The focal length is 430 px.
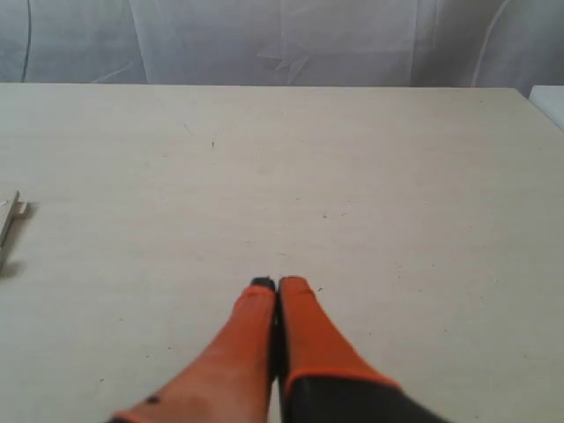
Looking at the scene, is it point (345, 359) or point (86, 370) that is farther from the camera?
point (86, 370)

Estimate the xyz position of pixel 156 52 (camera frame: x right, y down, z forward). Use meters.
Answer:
(-0.214, -0.242, 0.754)

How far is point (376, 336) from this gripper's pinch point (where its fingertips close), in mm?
212

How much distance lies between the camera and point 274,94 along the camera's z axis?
64.2 cm

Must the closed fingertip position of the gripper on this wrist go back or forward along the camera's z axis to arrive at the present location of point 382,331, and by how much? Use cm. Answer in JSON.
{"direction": "forward", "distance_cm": 19.1}

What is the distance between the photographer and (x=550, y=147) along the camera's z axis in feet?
1.703

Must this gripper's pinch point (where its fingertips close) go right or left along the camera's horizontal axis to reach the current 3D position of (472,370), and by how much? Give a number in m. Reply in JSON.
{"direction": "right", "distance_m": 0.126}

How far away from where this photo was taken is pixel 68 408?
0.267 m

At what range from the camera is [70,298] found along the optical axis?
33.6 cm

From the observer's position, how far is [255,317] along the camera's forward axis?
0.302 ft

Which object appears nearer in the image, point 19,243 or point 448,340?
point 448,340

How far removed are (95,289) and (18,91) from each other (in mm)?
453

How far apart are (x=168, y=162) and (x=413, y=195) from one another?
26.8 cm

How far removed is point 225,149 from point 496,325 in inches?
13.08

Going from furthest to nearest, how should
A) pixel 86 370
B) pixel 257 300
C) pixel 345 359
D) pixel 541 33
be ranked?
pixel 541 33, pixel 86 370, pixel 257 300, pixel 345 359

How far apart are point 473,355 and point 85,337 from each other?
26.8cm

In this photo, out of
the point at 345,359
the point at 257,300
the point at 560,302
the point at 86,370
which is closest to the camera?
the point at 345,359

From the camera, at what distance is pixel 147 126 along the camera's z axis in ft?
1.837

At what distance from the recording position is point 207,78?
0.777 meters

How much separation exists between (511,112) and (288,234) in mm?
395

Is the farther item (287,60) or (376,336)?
(287,60)

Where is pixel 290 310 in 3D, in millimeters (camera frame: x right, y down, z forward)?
(2, 26, 97)

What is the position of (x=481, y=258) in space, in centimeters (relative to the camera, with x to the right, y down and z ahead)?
(17.0, 5.6, 37.1)

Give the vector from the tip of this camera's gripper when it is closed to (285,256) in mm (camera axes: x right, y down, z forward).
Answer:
(5, 23, 251)

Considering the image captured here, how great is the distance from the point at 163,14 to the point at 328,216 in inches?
19.41

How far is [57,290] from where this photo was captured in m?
0.342

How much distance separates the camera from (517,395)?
0.899ft
